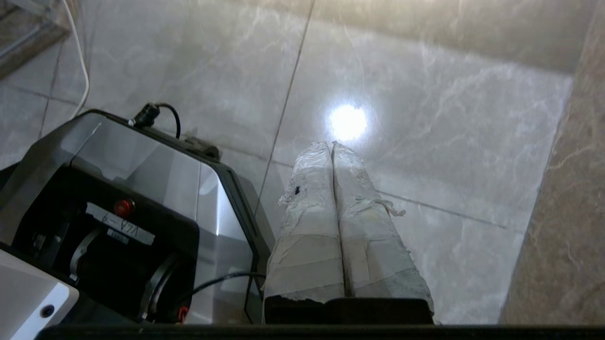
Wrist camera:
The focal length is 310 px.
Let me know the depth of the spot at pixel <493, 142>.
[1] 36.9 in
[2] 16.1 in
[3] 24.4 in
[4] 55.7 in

3

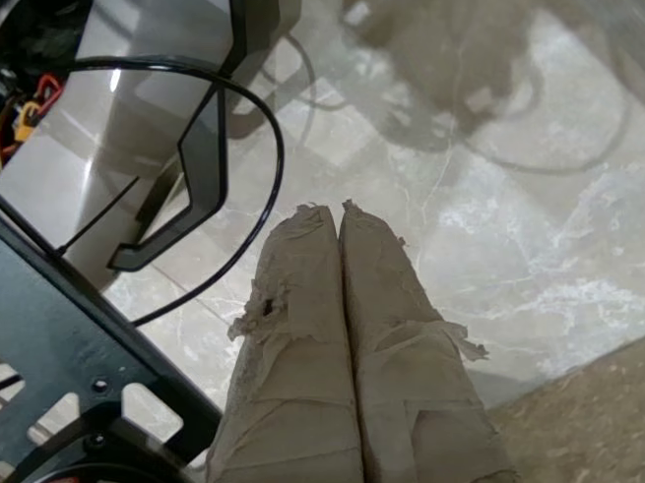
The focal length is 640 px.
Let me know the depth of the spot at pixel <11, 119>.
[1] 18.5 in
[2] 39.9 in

1

